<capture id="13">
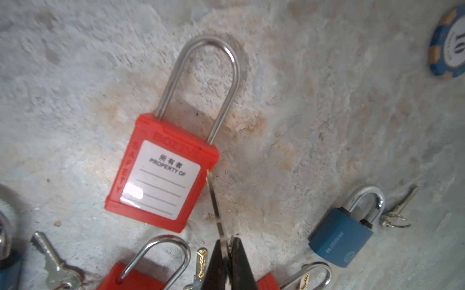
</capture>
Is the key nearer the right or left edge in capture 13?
left
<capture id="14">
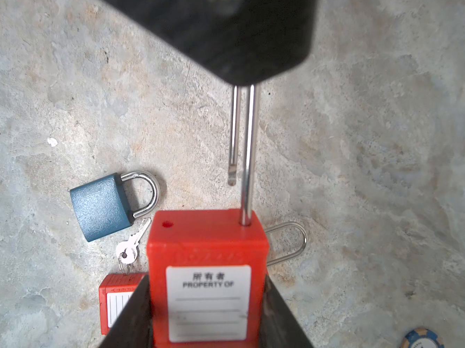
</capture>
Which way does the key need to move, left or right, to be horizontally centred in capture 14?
right
